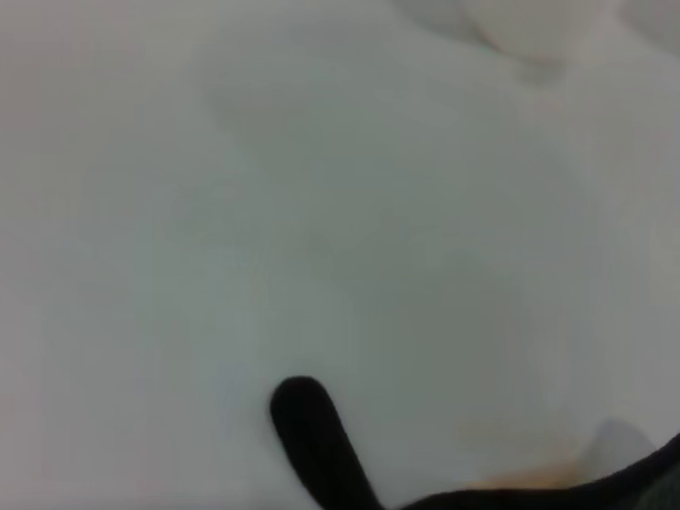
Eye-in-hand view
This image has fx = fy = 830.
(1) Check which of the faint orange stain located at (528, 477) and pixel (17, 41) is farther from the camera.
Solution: Pixel (17, 41)
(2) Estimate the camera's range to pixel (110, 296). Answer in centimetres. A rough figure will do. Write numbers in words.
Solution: Twenty-three centimetres
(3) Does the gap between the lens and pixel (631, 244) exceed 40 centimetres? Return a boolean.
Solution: False
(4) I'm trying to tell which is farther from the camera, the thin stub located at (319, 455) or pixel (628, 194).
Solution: Pixel (628, 194)
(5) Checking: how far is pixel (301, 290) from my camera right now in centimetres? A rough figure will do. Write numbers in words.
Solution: Twenty-four centimetres
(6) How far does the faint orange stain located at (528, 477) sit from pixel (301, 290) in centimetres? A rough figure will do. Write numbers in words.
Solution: Eight centimetres
